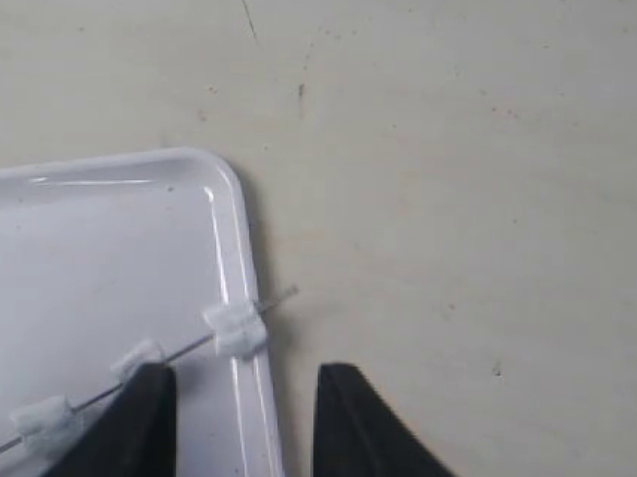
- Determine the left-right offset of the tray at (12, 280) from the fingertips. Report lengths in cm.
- 12.1 cm to the left
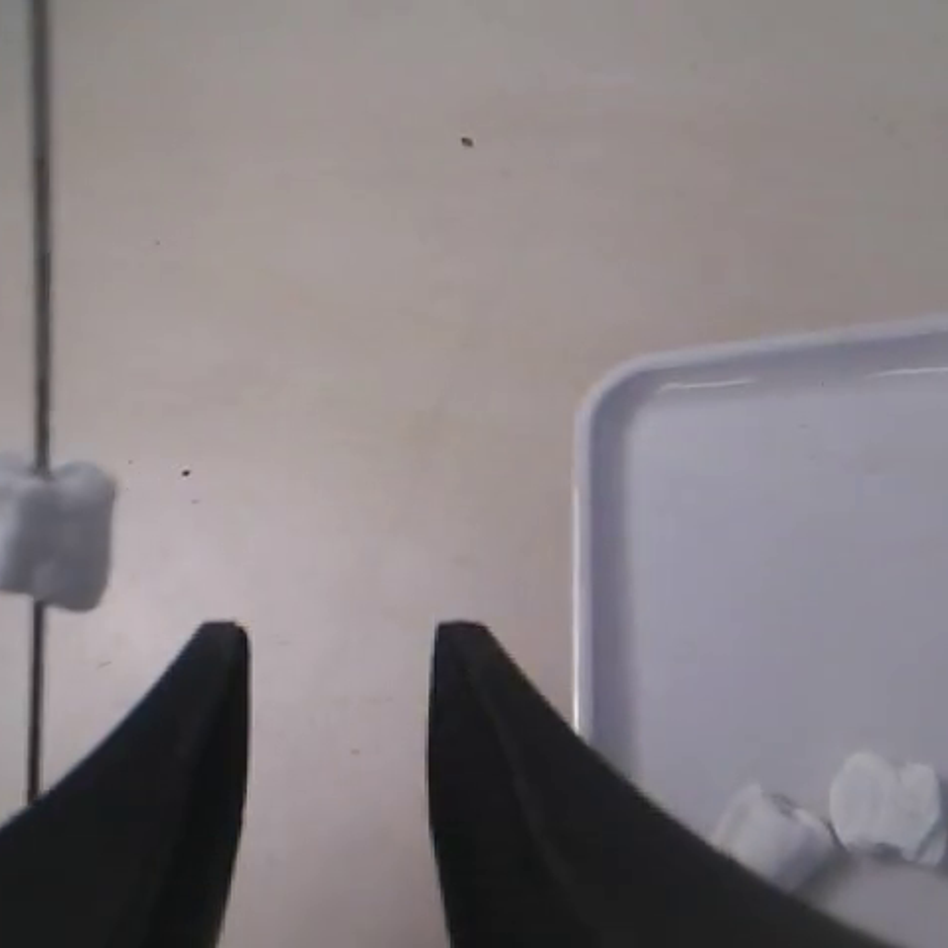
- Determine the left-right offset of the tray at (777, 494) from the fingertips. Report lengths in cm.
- 14.8 cm to the right
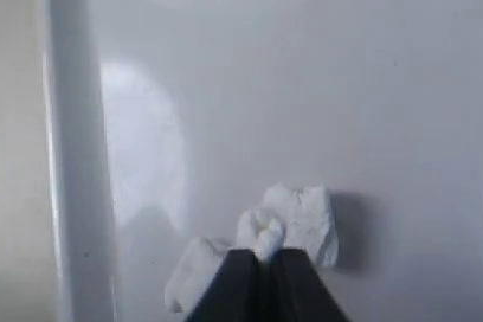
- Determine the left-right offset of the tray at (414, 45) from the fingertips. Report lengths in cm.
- 5.1 cm to the right
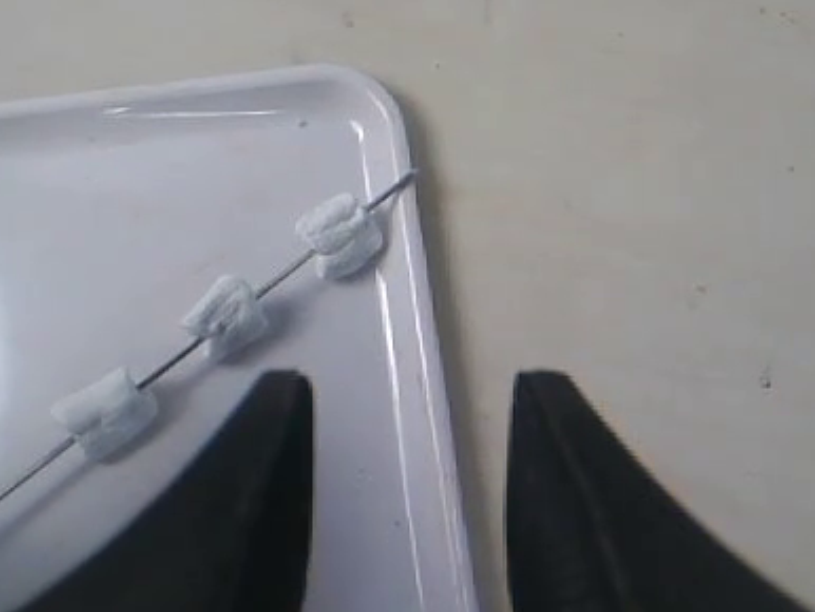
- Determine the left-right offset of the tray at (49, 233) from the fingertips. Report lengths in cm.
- 13.3 cm to the left
